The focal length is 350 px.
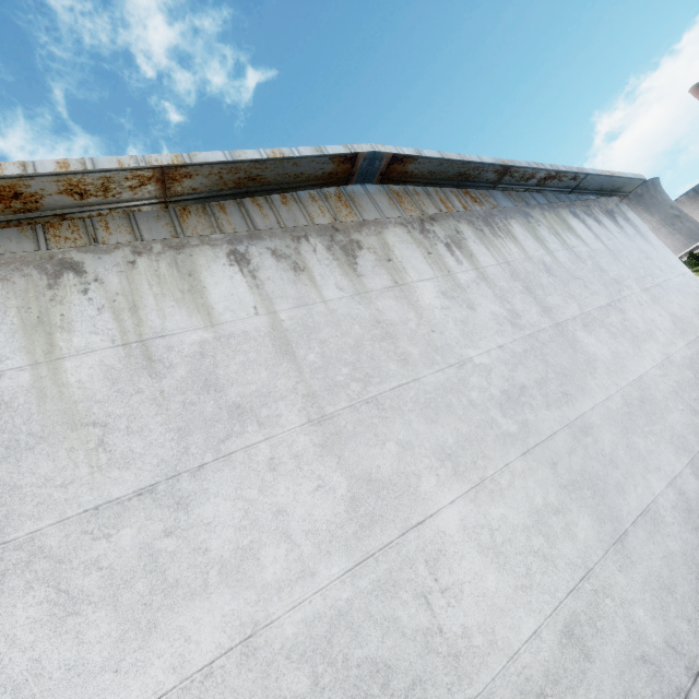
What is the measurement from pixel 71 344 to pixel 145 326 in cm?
63

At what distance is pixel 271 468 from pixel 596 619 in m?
3.72

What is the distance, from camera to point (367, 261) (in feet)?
16.8

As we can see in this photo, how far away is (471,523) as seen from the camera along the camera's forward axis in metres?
3.68

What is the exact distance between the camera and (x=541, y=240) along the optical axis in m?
7.11

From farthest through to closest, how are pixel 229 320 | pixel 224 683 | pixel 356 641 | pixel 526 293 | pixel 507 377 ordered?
1. pixel 526 293
2. pixel 507 377
3. pixel 229 320
4. pixel 356 641
5. pixel 224 683

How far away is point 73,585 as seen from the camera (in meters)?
2.49

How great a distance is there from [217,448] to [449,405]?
106 inches

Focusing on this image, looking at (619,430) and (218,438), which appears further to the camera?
(619,430)

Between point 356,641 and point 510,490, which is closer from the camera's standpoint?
point 356,641

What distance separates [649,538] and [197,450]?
5435mm

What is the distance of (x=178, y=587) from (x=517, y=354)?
4.89m

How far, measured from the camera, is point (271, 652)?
266 cm

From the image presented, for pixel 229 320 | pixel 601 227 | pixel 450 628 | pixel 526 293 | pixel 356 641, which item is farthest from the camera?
pixel 601 227

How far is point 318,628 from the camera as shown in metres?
2.83

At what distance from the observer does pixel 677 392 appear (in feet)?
19.9

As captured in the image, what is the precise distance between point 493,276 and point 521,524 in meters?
3.85

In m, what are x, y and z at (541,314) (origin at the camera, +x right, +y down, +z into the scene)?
(3.23, -0.60, 5.89)

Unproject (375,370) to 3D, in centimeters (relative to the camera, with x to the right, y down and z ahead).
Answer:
(31, 26, 423)

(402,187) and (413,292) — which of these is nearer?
(413,292)

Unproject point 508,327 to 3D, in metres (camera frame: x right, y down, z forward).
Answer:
(2.48, -0.35, 5.45)

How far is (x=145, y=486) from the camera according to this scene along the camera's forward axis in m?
2.91

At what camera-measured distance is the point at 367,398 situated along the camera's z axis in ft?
13.2
